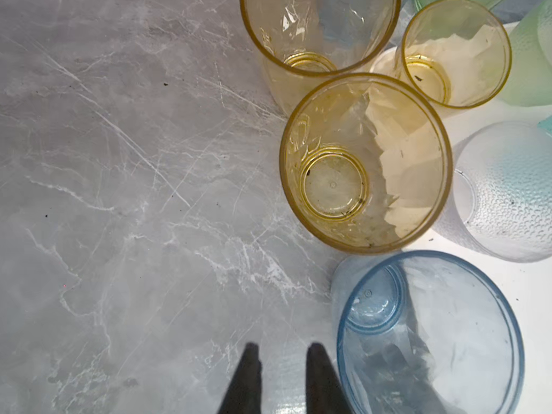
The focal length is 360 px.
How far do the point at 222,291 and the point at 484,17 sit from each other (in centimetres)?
27.6

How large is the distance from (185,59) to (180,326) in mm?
218

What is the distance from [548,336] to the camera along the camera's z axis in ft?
0.978

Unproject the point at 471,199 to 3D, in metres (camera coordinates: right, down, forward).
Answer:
(0.113, -0.005, 0.205)

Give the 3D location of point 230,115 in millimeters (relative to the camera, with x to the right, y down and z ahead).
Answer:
(-41, -78, 316)

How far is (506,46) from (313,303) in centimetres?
22.8

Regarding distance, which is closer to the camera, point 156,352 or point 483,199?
point 483,199

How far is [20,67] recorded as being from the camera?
0.326 meters

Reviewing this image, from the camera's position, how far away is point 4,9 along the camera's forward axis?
328mm

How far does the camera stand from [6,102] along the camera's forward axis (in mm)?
325

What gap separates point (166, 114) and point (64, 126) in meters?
0.092

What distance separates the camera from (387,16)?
17.8 cm

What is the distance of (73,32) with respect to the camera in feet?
1.066

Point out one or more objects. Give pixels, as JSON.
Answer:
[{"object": "yellow glass", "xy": [365, 163]}, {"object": "blue glass", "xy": [429, 357]}]

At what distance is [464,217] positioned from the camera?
205 millimetres

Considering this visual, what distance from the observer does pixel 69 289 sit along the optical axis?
31.8cm

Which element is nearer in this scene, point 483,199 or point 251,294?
point 483,199
